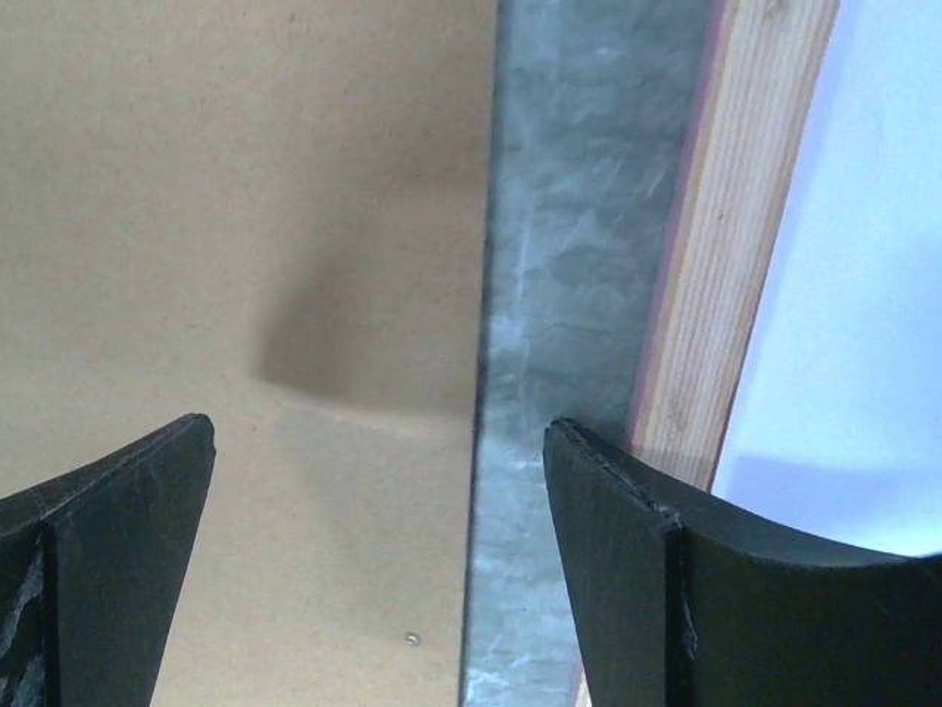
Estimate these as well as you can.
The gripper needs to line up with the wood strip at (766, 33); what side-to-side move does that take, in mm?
Right: 69mm
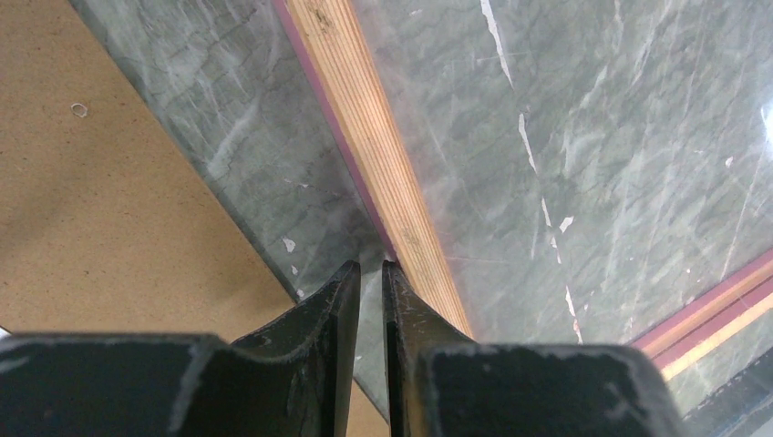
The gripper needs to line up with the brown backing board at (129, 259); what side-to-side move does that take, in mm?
Left: 71mm
